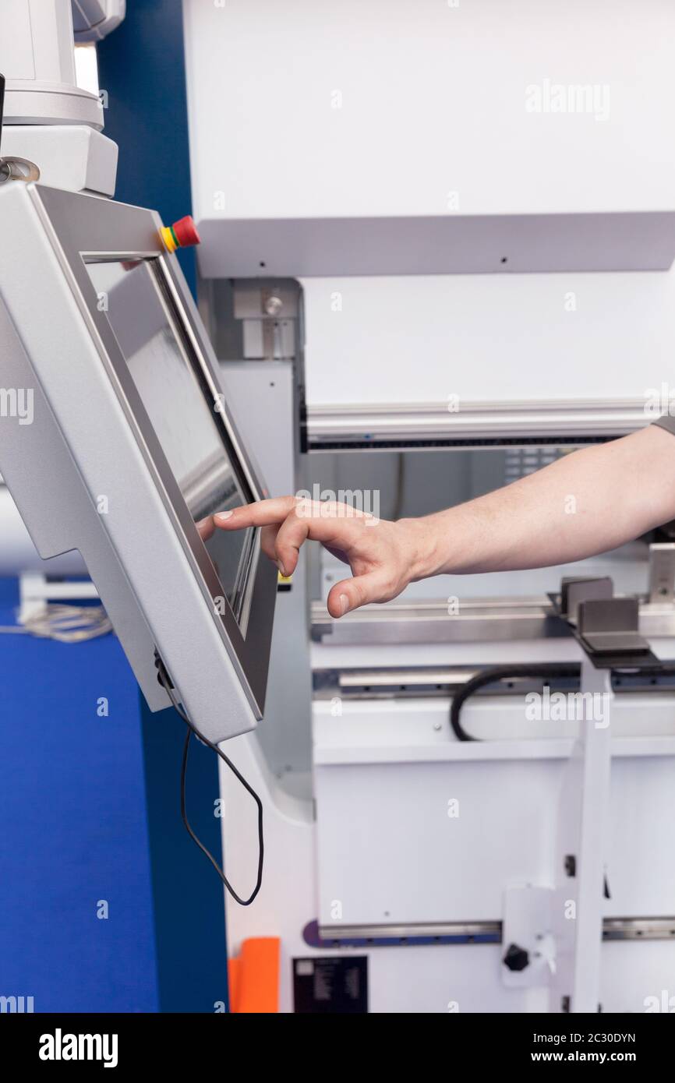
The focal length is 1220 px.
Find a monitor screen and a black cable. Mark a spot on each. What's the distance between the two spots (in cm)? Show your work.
Monitor screen: at (177, 411), depth ≈ 115.1 cm
Black cable: at (235, 772), depth ≈ 105.7 cm
Gap in the image plane ≈ 33.0 cm
Depth gap = 115.1 - 105.7 = 9.4 cm
Total distance = √(gap in the image plane² + depth gap²) = √(33.0² + 9.4²) = 34.3 cm
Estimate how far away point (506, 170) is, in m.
1.613
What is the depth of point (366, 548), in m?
1.158
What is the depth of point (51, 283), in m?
0.875
